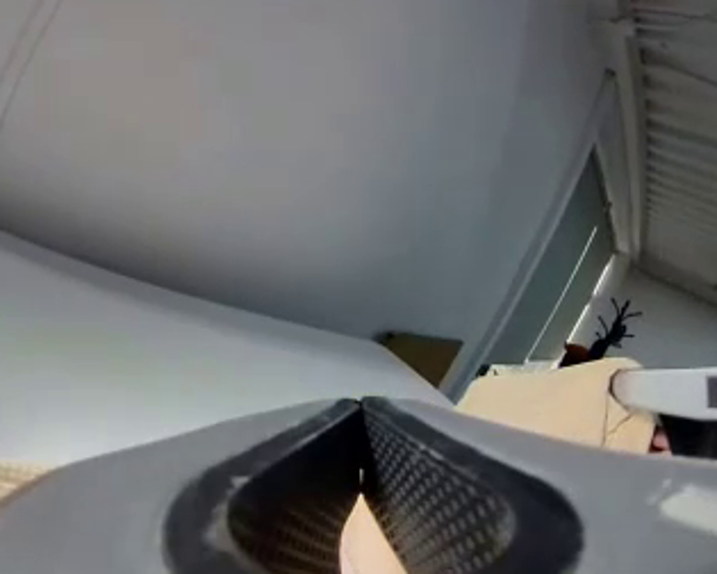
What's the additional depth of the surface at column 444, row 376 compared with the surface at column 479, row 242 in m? 0.34
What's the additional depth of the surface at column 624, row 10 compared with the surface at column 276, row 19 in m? 0.54
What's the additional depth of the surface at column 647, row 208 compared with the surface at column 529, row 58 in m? 2.02
